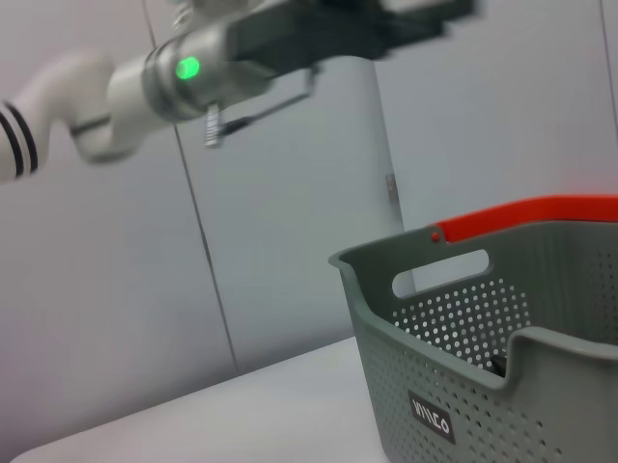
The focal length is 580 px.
- Is the surface at column 549, row 301 less than 50 centimeters out from the lens?
= no
- Say which is more distant from the camera: the surface at column 273, row 95 or the surface at column 487, row 395.
= surface at column 273, row 95
- Is the surface at column 346, row 163 more distant from the camera than 130 centimeters?
= no
- Which of the surface at column 184, row 318 or the surface at column 378, row 298 is the shorter distance from the camera?
= surface at column 378, row 298
- Tell me how far into the scene the surface at column 274, row 151 sits, measured from the camera. (Unit: centimetres) A rough figure will do. Digits only.
= 82
- How distant is the surface at column 378, row 298 from the surface at column 346, row 163 in centimetres? A rough figure will do. Digits only.
= 33
